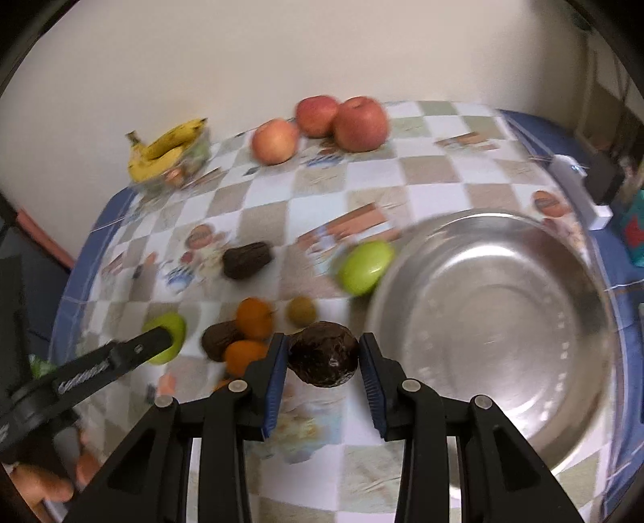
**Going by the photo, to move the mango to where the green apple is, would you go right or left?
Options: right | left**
right

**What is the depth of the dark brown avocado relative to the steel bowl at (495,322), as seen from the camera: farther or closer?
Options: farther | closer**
closer

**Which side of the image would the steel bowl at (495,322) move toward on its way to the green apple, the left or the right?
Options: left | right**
left

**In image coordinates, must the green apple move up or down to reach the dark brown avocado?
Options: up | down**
down

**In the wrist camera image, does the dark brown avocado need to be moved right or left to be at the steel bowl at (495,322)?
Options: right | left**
right

